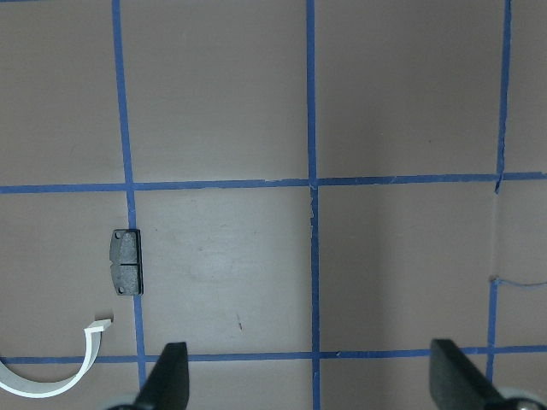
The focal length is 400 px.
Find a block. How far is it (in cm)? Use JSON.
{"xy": [126, 262], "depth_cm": 52.3}
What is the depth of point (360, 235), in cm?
52.6
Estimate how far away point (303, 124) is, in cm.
50.8
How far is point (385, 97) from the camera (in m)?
0.503
